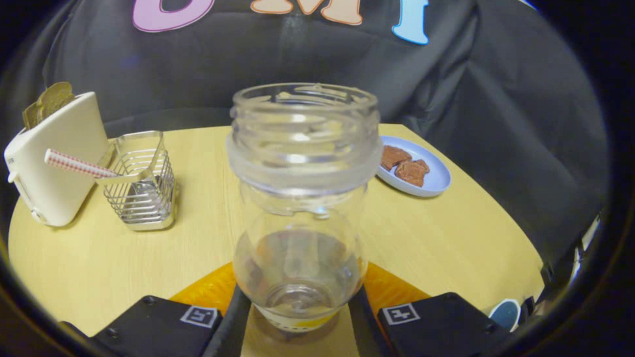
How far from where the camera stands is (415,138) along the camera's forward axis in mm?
582

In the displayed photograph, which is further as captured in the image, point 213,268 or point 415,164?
point 415,164

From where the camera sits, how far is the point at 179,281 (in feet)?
0.501

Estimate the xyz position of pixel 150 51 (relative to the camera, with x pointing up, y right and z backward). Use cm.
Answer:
(38.1, -42.4, -31.8)

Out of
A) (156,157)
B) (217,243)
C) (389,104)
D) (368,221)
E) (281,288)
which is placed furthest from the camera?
(389,104)

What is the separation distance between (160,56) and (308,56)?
1.357 feet

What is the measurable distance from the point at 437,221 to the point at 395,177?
0.360 ft

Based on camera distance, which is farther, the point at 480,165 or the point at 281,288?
the point at 480,165

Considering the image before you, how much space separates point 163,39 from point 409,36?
2.546 feet

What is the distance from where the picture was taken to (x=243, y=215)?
248 millimetres

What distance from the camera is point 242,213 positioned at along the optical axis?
0.819ft

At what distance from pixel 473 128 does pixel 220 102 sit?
1.014m

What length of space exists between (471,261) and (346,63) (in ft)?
2.121

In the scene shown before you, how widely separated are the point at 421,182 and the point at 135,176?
16.47 inches

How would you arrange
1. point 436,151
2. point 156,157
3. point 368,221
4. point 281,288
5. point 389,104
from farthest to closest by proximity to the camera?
point 389,104 > point 436,151 > point 368,221 > point 156,157 > point 281,288

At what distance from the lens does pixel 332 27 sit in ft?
1.525

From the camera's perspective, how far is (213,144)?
0.378 meters

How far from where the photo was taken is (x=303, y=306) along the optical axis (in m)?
0.085

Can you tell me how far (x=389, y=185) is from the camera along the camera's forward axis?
0.357 metres

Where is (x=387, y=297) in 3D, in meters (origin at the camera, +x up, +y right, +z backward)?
(-0.068, 0.037, -0.088)

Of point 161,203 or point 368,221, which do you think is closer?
point 161,203

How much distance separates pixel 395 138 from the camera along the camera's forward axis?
18.30 inches

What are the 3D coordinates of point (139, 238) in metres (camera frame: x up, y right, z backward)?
(-0.083, -0.209, -0.178)
